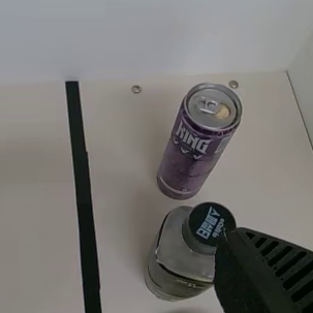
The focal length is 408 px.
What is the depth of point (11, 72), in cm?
53.5
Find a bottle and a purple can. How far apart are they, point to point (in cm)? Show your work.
Bottle: pixel (182, 258), depth ≈ 34.0 cm
Purple can: pixel (196, 144), depth ≈ 38.7 cm
Offset in the image plane ≈ 10.7 cm
Depth offset = 38.7 - 34.0 = 4.7 cm
Total distance = sqrt(offset in the image plane^2 + depth offset^2) = sqrt(10.7^2 + 4.7^2) = 11.7 cm
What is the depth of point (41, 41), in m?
0.492
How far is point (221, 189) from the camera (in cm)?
51.0
